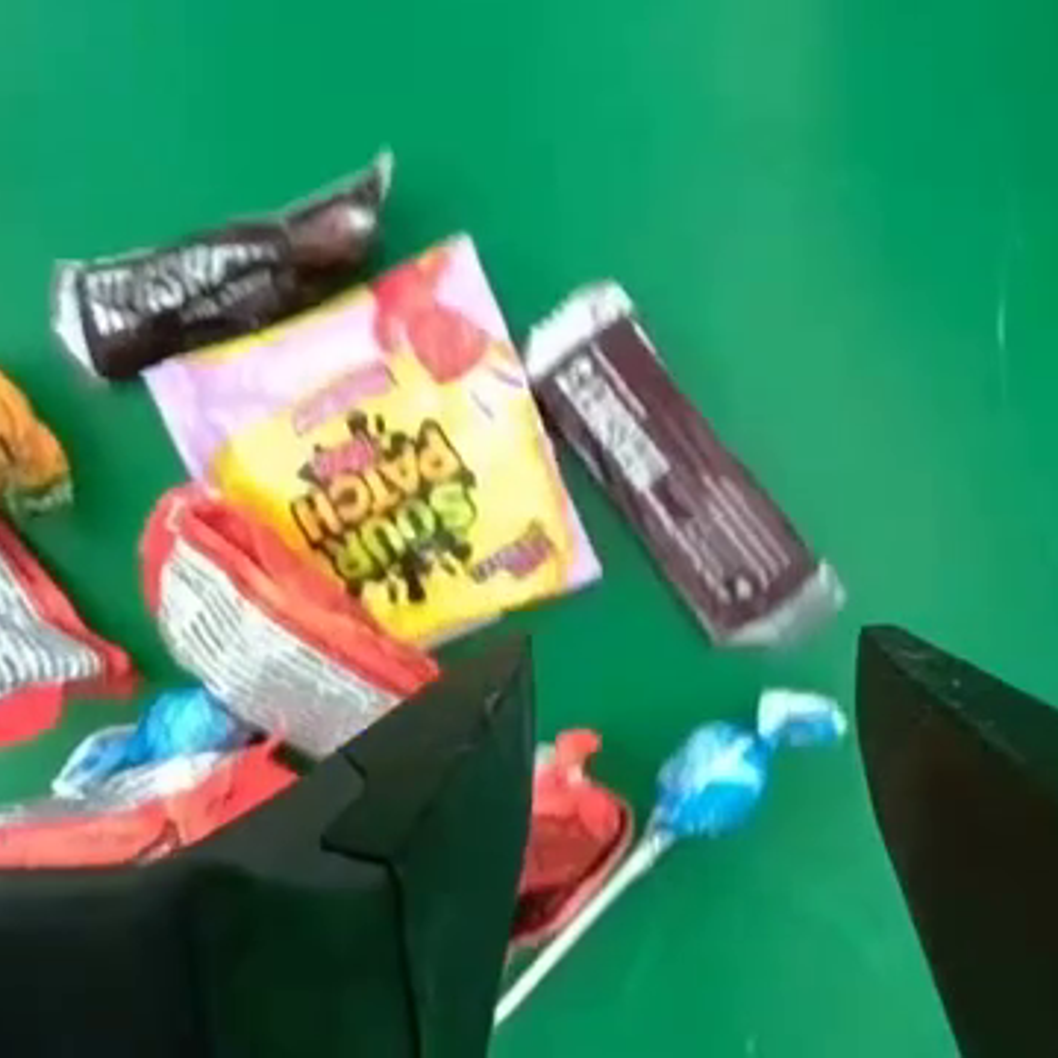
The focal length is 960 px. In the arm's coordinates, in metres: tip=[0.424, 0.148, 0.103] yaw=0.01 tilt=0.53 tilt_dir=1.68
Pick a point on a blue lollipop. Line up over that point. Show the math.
Blue lollipop: pixel (697, 783)
Spot straight below the gripper: (674, 690)
Offset right in the picture ~ 0.004 m
Offset up in the picture ~ -0.018 m
Picture right, in the arm's axes = (cos(yaw), sin(yaw)) = (cos(0.01), sin(0.01)) = (1.000, 0.010)
Picture up, in the arm's axes = (-sin(yaw), cos(yaw)) = (-0.010, 1.000)
Move = offset right * picture right + offset up * picture up = 0.004 * (1.000, 0.010) + (-0.018) * (-0.010, 1.000) = (0.004, -0.018) m
Goal = tip + move = (0.424, 0.148) + (0.004, -0.018) = (0.428, 0.130) m
Length of the move = sqrt(0.004**2 + (-0.018)**2) = 0.018 m
Already lined up (within 0.02 m)? 0.018 < 0.02, so yes
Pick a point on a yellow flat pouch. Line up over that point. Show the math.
Yellow flat pouch: pixel (377, 495)
Spot straight below the gripper: (674, 690)
Offset right in the picture ~ -0.063 m
Offset up in the picture ~ 0.041 m
Picture right, in the arm's axes = (cos(yaw), sin(yaw)) = (cos(0.01), sin(0.01)) = (1.000, 0.010)
Picture up, in the arm's axes = (-sin(yaw), cos(yaw)) = (-0.010, 1.000)
Move = offset right * picture right + offset up * picture up = -0.063 * (1.000, 0.010) + 0.041 * (-0.010, 1.000) = (-0.063, 0.040) m
Goal = tip + move = (0.424, 0.148) + (-0.063, 0.040) = (0.361, 0.188) m
Length of the move = sqrt((-0.063)**2 + 0.040**2) = 0.075 m
Already lined up (within 0.02 m)? 0.075 >= 0.02, so no
